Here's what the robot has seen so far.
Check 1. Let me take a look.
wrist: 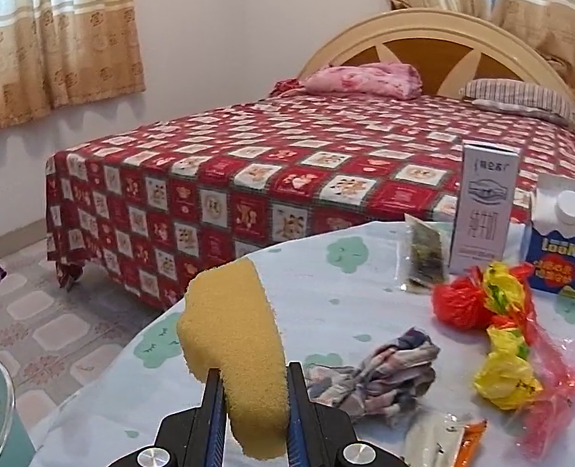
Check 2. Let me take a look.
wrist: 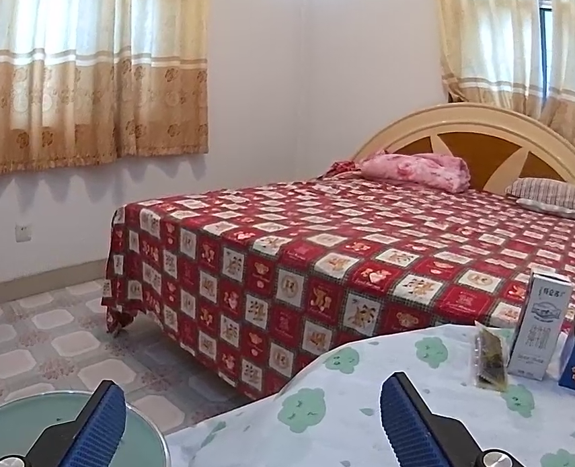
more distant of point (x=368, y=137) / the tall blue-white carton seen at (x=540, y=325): Point (x=368, y=137).
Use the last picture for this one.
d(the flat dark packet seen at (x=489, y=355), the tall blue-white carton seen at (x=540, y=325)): 8 cm.
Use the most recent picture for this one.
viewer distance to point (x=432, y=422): 9 cm.
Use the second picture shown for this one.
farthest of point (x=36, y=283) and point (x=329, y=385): Point (x=36, y=283).
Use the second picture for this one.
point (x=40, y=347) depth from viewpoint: 146 cm.
